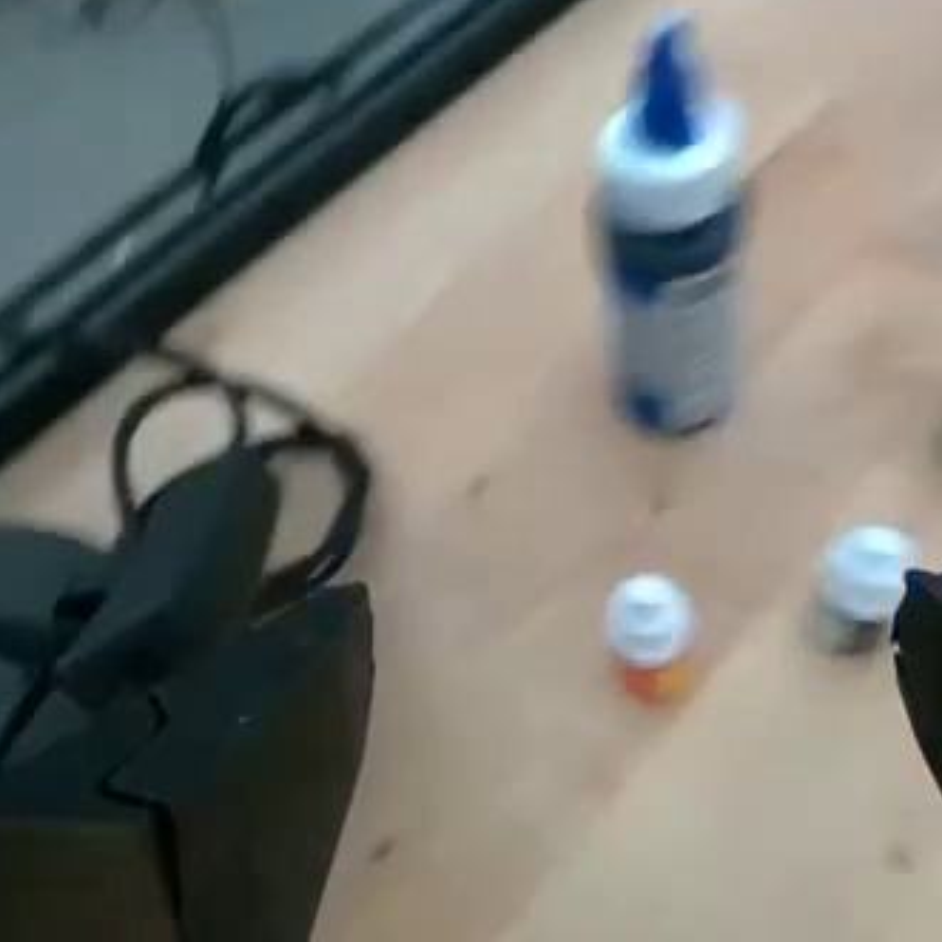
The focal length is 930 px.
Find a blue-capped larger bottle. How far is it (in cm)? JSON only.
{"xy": [670, 143], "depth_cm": 18.7}
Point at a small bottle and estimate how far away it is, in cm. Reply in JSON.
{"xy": [653, 610], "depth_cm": 20.0}
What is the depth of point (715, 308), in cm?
22.1
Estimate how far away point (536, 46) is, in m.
0.36
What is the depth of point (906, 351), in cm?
26.8
